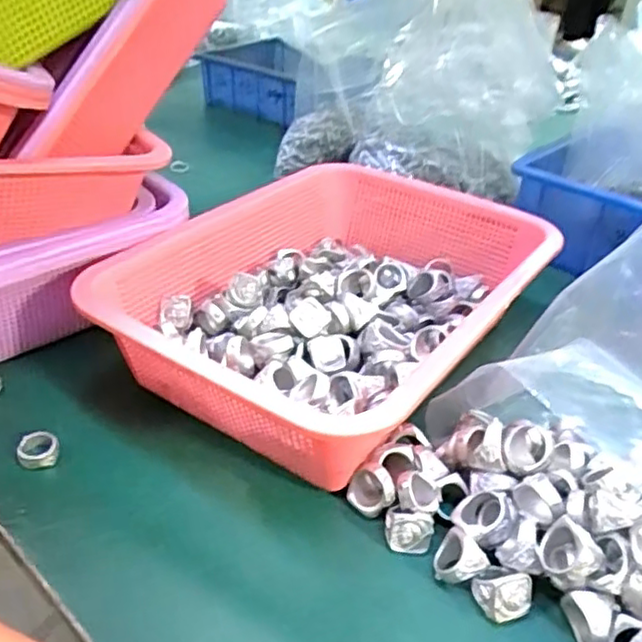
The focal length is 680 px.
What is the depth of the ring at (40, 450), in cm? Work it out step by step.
Opposite edges: (15, 450), (59, 450)
Real size: about 2.5 cm
Size in the image = 59 - 15 = 44 px
Distance from the camera = focal length * real size / size in the image = 680 * 2.5 / 44 = 38.6 cm
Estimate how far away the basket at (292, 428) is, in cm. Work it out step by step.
Opposite edges: (73, 300), (560, 236)
Real size: about 34.1 cm
Size in the image = sqrt((560 - 73)^2 + (300 - 236)^2) = 491 px
Distance from the camera = focal length * real size / size in the image = 680 * 34.1 / 491 = 47.2 cm
